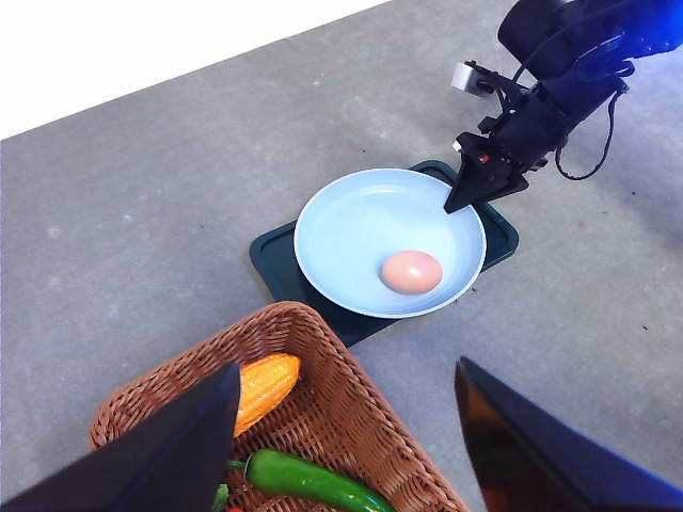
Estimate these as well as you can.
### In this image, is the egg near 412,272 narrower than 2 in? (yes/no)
No.

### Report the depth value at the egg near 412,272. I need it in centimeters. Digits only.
48.7

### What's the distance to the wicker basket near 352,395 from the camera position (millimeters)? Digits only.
393

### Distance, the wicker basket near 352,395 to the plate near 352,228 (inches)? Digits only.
8.6

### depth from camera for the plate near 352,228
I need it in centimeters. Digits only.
55.8

